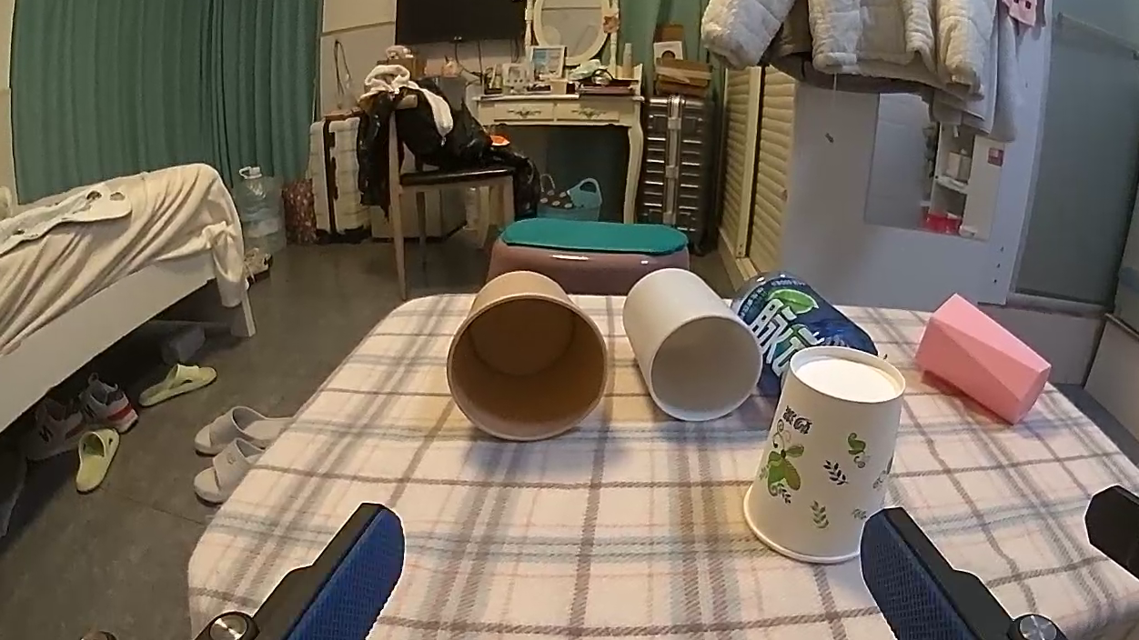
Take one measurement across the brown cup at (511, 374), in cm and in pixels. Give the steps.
Real span ≈ 9.2 cm
Endpoints: (468, 419), (578, 308)
Apparent span = √((578 - 468)² + (419 - 308)²) = 156 px
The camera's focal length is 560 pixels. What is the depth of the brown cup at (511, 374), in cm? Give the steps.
Distance from the camera = focal length · real span / apparent span = 560 · 9.2 / 156 = 33.0 cm
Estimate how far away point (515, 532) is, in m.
0.247
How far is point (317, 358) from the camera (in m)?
1.454
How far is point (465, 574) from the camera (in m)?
0.221
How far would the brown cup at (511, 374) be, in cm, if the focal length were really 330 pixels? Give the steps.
Distance from the camera = focal length · real span / apparent span = 330 · 9.2 / 156 = 19.5 cm
